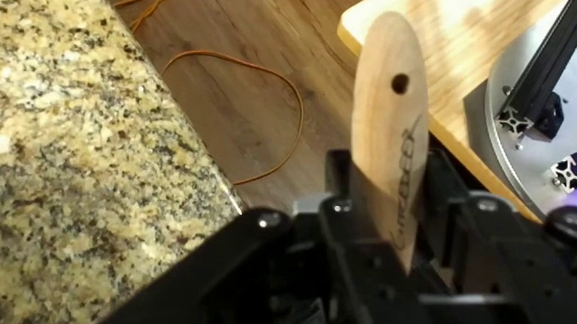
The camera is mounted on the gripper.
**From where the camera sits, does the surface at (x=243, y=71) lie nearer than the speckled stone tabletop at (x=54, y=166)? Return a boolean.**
false

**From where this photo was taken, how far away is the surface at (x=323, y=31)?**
Its depth is about 163.1cm.

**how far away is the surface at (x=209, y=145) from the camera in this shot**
Depth: 137.7cm.

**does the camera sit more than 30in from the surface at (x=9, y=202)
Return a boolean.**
false

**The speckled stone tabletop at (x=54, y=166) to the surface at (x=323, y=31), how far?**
That's roughly 134.2cm.

